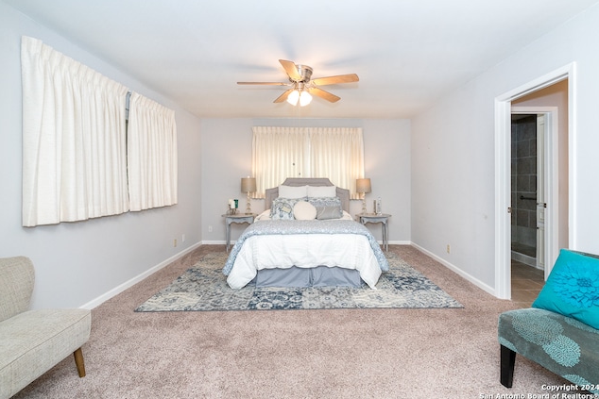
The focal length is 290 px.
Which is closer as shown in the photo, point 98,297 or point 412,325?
point 412,325

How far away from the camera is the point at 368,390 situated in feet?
5.39

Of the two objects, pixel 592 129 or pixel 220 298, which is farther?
pixel 220 298

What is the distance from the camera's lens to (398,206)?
5.76 meters

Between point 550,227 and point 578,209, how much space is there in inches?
69.1

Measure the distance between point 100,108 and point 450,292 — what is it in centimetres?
401

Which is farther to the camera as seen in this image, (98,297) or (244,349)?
(98,297)

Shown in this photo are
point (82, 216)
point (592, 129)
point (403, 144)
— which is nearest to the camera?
point (592, 129)

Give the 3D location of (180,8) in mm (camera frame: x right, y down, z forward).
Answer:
(-853, -1373, 2106)

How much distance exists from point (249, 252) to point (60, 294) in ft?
5.51

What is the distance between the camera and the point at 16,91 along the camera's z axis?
2.09 metres

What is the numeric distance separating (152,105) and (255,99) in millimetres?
1383

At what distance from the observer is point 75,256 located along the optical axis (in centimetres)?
261

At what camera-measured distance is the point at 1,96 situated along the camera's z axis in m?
1.99

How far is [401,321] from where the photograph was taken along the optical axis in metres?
2.48

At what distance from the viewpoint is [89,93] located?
105 inches

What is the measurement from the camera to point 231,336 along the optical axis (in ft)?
7.38

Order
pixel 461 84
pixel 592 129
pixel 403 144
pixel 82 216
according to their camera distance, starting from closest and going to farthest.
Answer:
pixel 592 129 → pixel 82 216 → pixel 461 84 → pixel 403 144

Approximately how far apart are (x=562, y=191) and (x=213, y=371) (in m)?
4.23

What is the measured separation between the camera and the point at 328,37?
249cm

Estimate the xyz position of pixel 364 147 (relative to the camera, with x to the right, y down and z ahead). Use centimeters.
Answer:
(125, -101, 568)

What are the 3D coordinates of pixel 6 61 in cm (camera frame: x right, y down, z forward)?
(-203, -95, 202)

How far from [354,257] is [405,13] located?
2.31 meters
